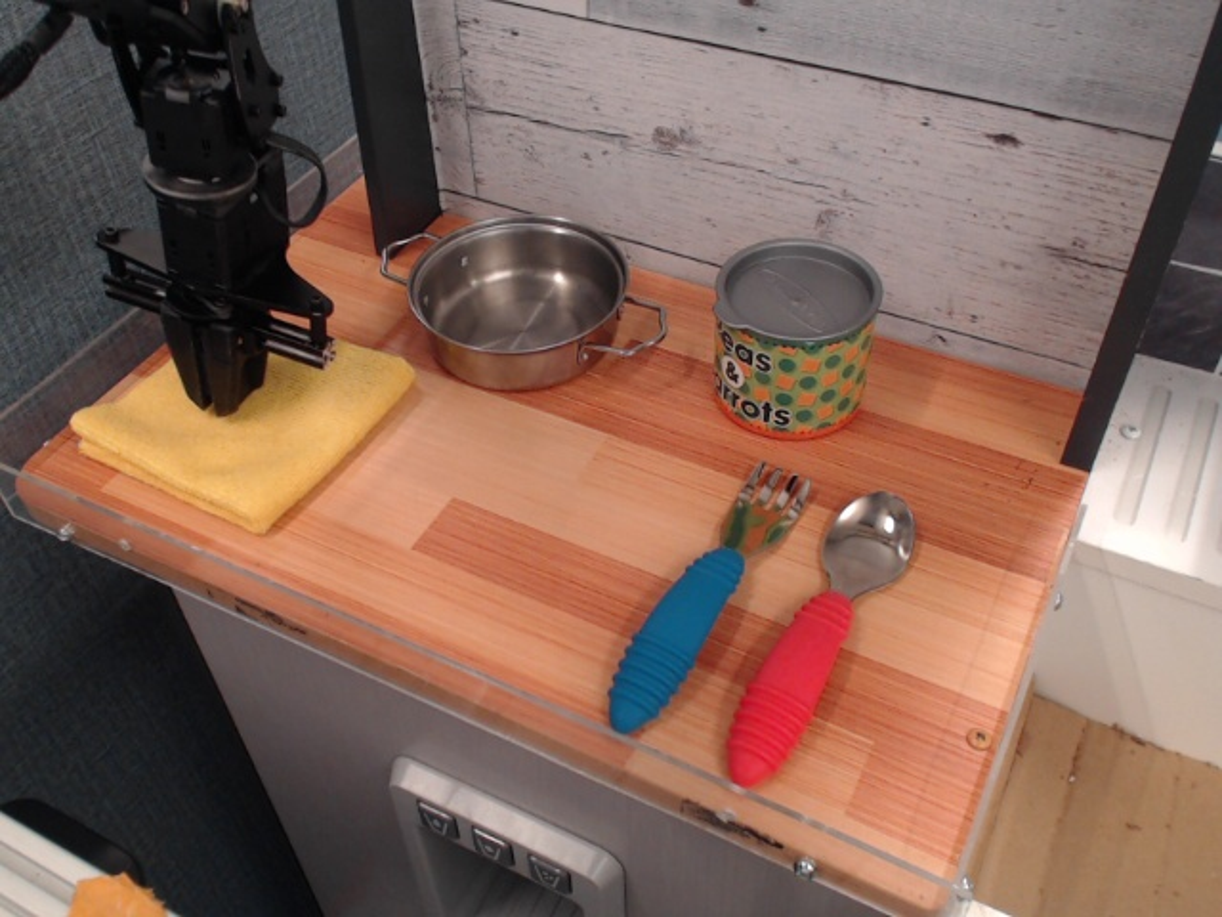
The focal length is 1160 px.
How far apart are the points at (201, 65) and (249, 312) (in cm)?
9.5
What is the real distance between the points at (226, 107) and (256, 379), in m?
0.13
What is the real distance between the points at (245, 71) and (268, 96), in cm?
3.0
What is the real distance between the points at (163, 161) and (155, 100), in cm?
2.4
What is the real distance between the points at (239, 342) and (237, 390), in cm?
2.7
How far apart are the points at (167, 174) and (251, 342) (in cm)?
7.6
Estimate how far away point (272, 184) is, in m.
0.46
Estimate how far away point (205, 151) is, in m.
0.41
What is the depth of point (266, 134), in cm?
43.4
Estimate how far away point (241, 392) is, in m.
0.49
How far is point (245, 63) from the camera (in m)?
0.40
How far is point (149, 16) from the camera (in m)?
0.35
